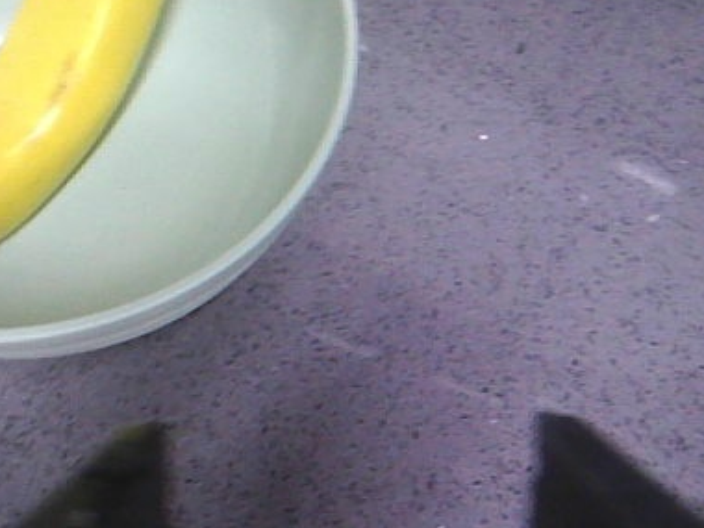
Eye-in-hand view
> I need to know: is the point at x=480, y=73 nearer the camera than the point at x=301, y=412 is? True or false?
False
> Give me the range from the camera to the point at x=106, y=414. I need it in meters.
Approx. 0.311 m
> Any idea how far the point at x=425, y=89 is from the point at x=347, y=458? I need it in meters.
Approx. 0.160 m
> Is the camera closer to the point at x=13, y=477 than to the point at x=664, y=206? True or false?
True
> Let me know the depth of the point at x=425, y=89. I need it in meters.
Approx. 0.384 m
> Length of the straight line joining the point at x=480, y=73 and the point at x=106, y=414? I need it in meters.
Approx. 0.208 m
> Estimate the distance from the camera to the point at x=347, y=458. I need it in meters.
Approx. 0.316 m
> I want to know how far the point at x=13, y=477 is from the point at x=301, y=412. I need it in meters.
Approx. 0.096 m
